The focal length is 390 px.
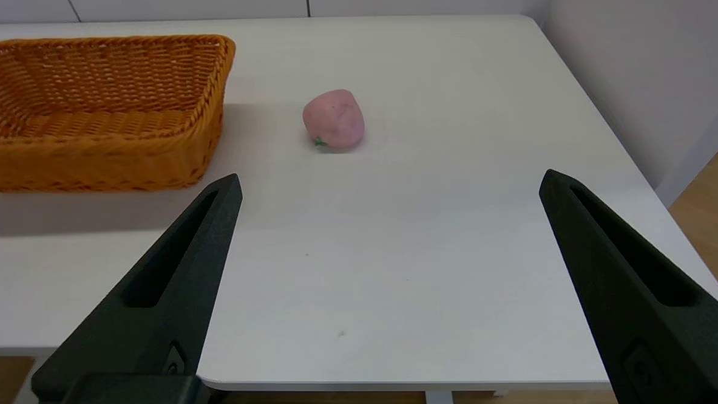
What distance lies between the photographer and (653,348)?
0.076 metres

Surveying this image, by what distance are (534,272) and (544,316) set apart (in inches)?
1.42

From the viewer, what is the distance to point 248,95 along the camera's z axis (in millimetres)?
478

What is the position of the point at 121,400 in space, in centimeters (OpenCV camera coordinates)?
(-3.5, 2.9, 5.7)

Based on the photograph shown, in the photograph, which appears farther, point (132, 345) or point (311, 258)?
point (311, 258)

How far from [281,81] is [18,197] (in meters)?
0.302

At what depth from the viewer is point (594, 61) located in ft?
1.619

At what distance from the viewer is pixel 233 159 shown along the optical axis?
39.5 centimetres

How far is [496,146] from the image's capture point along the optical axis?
404 millimetres

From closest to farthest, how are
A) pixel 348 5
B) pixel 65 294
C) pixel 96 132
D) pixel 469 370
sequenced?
pixel 469 370, pixel 65 294, pixel 96 132, pixel 348 5

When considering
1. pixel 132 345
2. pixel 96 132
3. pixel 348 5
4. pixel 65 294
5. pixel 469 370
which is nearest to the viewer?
pixel 132 345

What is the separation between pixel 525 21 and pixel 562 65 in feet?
0.444

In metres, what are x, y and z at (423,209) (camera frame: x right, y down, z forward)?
(0.057, 0.007, 0.346)

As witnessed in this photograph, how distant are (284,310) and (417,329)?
9.6 cm

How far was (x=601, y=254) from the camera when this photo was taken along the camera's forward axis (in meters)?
0.094

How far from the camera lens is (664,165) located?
375 mm

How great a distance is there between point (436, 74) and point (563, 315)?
33.4cm

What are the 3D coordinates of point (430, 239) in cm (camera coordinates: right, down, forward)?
(5.9, 3.1, 32.4)

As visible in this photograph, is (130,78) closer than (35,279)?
No

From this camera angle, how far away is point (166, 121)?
0.433 metres

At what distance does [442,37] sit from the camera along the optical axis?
573 mm

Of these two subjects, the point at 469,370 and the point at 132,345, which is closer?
the point at 132,345

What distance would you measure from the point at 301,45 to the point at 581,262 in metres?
0.538
